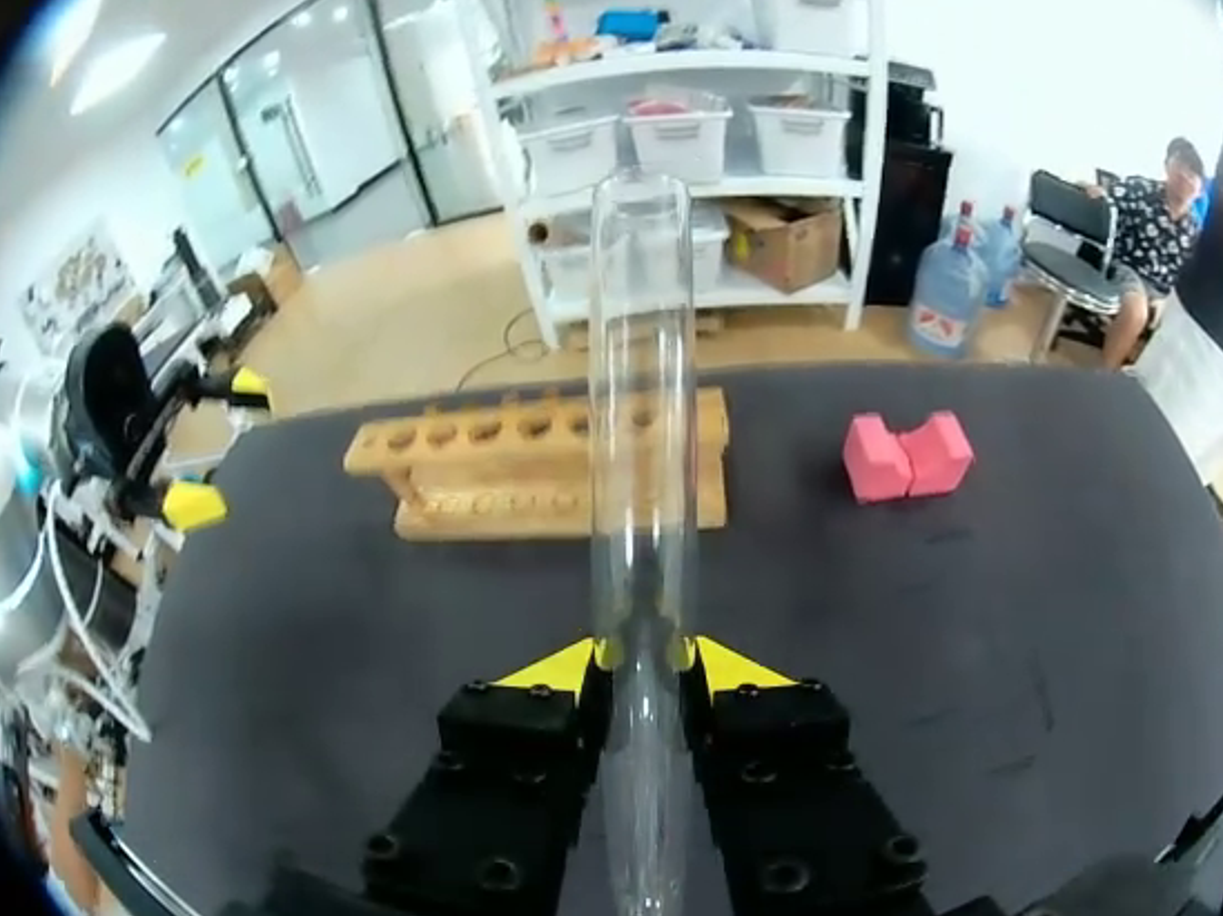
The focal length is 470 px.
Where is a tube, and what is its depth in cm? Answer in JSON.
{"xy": [640, 308], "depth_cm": 10.0}
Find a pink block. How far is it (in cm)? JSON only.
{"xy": [878, 466], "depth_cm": 27.7}
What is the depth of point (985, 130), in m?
1.19
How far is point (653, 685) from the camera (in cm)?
9.3
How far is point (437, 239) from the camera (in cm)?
272.8
